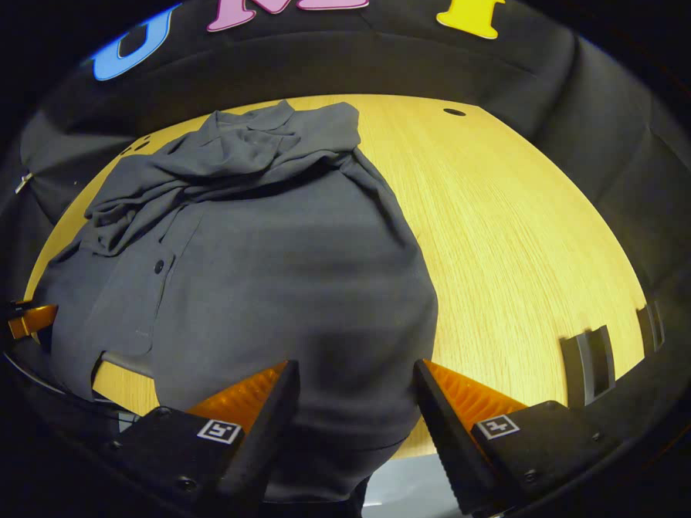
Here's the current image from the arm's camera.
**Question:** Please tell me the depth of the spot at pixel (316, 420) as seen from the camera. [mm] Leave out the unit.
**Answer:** 114

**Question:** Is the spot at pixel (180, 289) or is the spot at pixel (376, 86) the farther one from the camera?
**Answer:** spot at pixel (376, 86)

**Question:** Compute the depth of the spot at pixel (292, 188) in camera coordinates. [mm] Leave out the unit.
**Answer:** 242

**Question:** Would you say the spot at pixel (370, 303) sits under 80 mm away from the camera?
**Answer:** No

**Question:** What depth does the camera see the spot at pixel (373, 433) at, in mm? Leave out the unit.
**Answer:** 109

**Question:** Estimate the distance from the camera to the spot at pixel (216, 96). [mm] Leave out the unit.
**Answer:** 463

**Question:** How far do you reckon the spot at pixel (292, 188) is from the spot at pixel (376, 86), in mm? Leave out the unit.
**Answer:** 512

